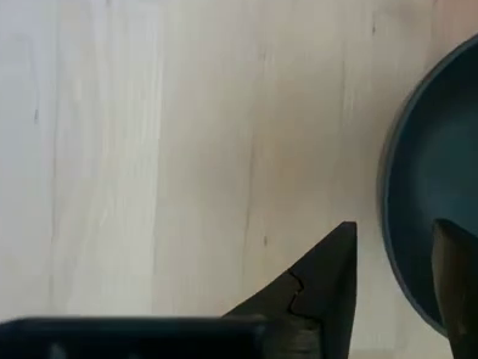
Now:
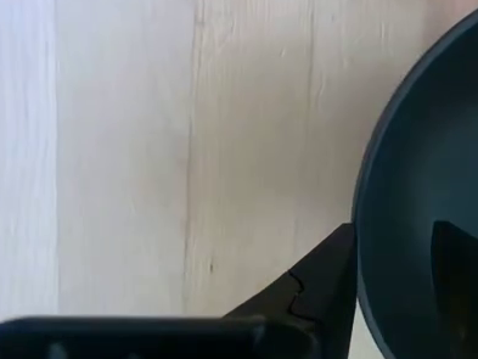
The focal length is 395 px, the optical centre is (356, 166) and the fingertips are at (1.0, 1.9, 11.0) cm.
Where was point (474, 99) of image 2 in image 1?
[464, 109]
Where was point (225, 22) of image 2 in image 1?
[280, 54]
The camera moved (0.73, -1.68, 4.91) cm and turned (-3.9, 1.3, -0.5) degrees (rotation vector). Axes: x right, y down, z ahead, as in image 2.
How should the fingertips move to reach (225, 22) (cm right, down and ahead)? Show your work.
Same point in image 1: (280, 54)
Lens distortion: small
Corrected for the turn = (280, 54) rotated by (3.9, -1.3, 0.5) degrees = (270, 23)
Parallax in x = 270 - 225 = 45 px
Pixels from centre = 270 - 356 = -86 px
Depth = (focal length × move right - pixels from centre × move ahead) / parallax = (395 × 0.73 - (-86) × 4.91) / 45 = (288.35 - (-422.26)) / 45 = 710.61 / 45 = 15.8 cm
Right of the camera = (x - centre x) × depth / focal length = (225 - 356) × 15.8 / 395 = -5.2 cm
Down from the camera = (y - centre y) × depth / focal length = (22 - 166) × 15.8 / 395 = -5.8 cm
Offset = (right, down, depth) - fingertips = (-5.2, -5.8, 15.8) - (1.0, 1.9, 11.0) = (-6.2, -7.7, 4.8) cm
Between the fingers? no
